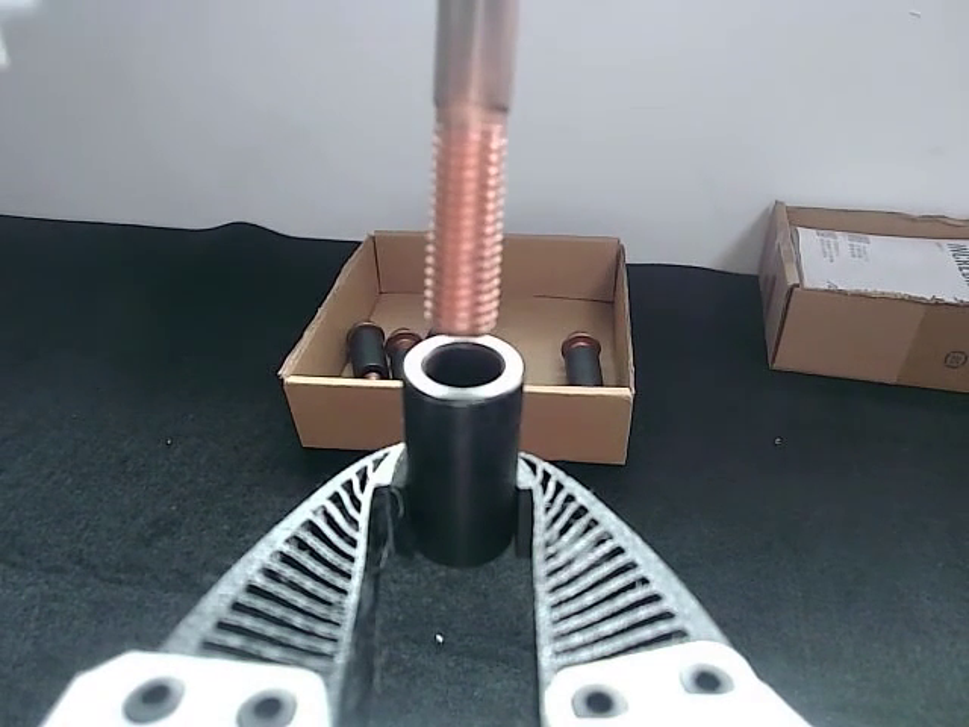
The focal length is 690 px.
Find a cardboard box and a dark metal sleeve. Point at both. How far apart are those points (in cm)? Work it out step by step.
Cardboard box: pixel (866, 303), depth ≈ 33.5 cm
Dark metal sleeve: pixel (462, 371), depth ≈ 10.9 cm
Offset in the image plane ≈ 19.3 cm
Depth offset = 33.5 - 10.9 = 22.6 cm
Total distance = sqrt(offset in the image plane^2 + depth offset^2) = sqrt(19.3^2 + 22.6^2) = 29.7 cm
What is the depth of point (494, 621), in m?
0.258
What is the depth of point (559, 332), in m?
0.403
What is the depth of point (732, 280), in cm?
45.3
